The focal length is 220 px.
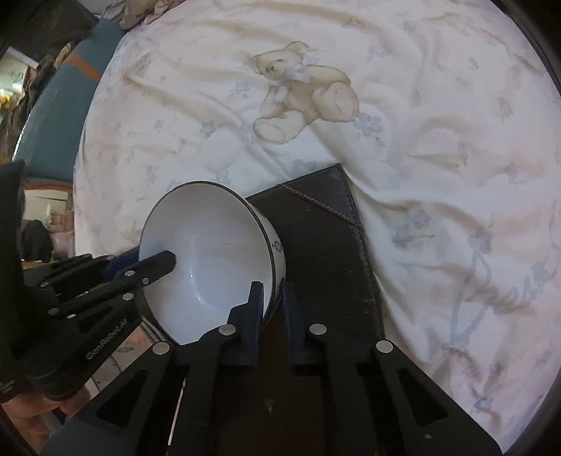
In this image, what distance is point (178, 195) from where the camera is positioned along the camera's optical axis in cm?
14.5

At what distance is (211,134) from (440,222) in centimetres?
22.2

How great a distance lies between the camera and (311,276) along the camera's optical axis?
157 mm

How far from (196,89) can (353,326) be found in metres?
0.304

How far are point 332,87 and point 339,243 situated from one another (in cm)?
12.6

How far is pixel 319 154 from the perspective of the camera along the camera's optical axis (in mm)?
160

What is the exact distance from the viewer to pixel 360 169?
0.142 meters

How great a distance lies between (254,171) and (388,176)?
111 mm

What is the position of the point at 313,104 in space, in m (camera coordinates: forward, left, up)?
(0.156, -0.035, 0.109)

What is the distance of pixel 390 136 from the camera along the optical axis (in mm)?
129

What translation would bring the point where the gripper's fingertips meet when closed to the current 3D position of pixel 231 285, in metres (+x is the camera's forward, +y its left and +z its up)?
(0.035, 0.033, -0.004)

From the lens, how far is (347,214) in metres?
0.149

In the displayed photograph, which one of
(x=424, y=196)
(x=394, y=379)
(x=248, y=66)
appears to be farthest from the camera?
(x=248, y=66)

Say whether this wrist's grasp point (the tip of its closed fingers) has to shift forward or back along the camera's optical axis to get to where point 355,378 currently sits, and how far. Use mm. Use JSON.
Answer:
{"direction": "back", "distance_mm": 79}

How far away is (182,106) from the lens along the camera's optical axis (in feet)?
0.742

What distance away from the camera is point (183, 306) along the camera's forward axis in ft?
0.540

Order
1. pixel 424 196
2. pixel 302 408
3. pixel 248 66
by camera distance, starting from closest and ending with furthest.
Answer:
pixel 424 196 < pixel 302 408 < pixel 248 66

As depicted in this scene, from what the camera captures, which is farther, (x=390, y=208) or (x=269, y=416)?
(x=269, y=416)

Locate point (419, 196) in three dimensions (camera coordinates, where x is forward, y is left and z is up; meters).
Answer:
(0.119, -0.099, 0.025)

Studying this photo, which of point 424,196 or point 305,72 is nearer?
point 424,196

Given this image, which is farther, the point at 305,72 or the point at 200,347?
the point at 305,72

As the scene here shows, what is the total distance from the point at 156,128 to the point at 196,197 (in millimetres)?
191

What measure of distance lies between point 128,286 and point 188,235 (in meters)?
0.061

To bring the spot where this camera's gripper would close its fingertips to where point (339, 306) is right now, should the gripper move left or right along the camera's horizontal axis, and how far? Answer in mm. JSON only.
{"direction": "right", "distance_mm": 48}

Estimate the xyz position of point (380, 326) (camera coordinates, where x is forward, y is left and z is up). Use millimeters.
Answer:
(133, -79, -67)

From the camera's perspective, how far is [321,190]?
0.518ft

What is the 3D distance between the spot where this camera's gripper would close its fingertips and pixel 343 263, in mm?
56
